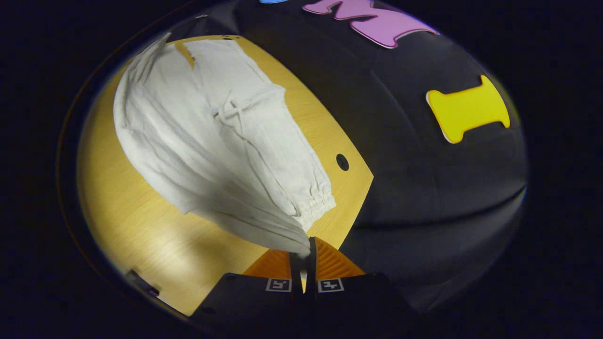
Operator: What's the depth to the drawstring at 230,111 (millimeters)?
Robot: 231 mm
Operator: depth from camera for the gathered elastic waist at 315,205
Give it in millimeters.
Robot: 278 mm
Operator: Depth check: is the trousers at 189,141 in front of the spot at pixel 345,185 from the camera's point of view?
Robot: Yes
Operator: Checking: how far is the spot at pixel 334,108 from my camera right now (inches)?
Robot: 18.4 in
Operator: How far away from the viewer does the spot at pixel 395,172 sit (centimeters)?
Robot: 45.9 cm
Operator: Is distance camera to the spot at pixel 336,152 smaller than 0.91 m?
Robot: Yes
